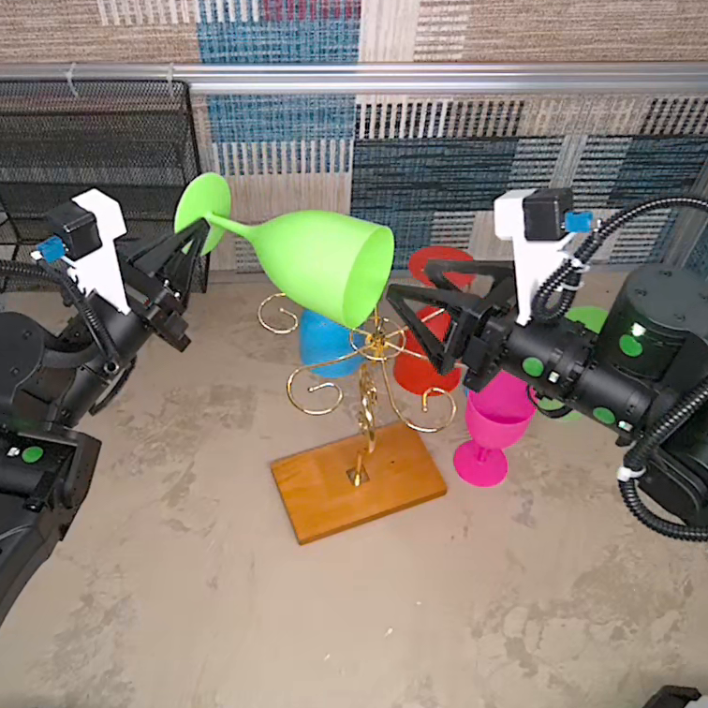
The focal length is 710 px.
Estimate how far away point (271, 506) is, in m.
0.963
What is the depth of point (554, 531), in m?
0.940
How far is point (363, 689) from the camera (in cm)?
81.5
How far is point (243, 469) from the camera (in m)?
1.003
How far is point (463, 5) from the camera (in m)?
0.906
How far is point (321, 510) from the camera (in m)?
0.947
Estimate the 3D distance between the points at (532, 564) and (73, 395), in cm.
63.5
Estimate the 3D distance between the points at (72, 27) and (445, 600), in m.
0.866
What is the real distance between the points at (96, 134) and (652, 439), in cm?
86.4
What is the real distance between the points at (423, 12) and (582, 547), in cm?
71.9
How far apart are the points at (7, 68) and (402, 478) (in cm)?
76.2
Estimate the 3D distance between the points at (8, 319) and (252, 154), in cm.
66.3
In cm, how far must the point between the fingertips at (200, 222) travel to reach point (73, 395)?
18.0
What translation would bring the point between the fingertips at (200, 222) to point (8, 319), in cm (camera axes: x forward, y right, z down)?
-11.8, -11.7, 8.8
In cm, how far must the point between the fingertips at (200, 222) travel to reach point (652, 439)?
38.7
